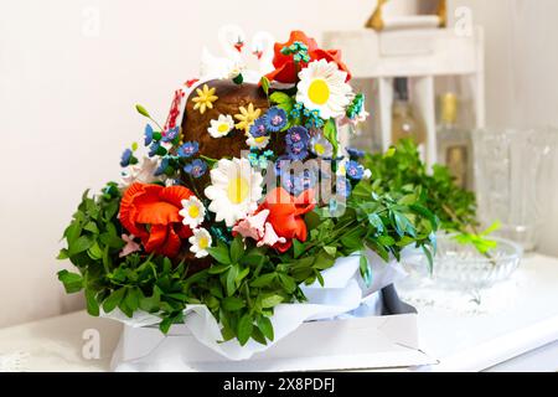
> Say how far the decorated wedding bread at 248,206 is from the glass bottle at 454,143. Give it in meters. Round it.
0.7 m
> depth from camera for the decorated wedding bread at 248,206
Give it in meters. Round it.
1.2 m
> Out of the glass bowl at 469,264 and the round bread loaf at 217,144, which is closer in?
The round bread loaf
